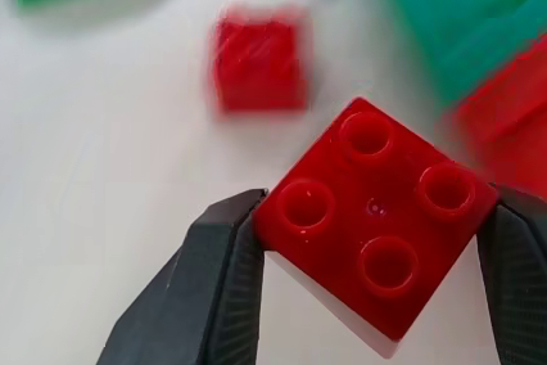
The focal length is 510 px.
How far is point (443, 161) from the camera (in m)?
0.089
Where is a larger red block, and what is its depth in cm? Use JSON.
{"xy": [375, 213], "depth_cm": 8.6}
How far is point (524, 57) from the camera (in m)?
0.126
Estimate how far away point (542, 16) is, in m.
0.127
